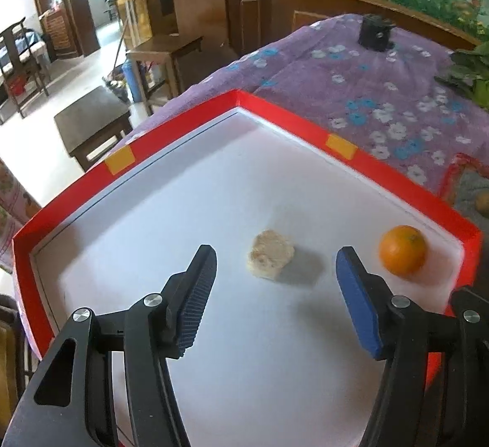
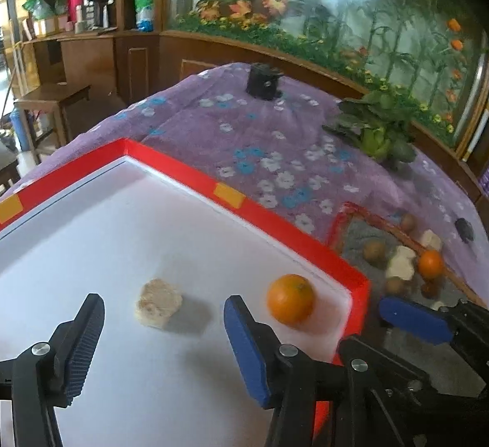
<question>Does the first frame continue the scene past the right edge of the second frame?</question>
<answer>No</answer>
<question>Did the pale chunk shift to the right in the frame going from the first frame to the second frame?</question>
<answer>No</answer>
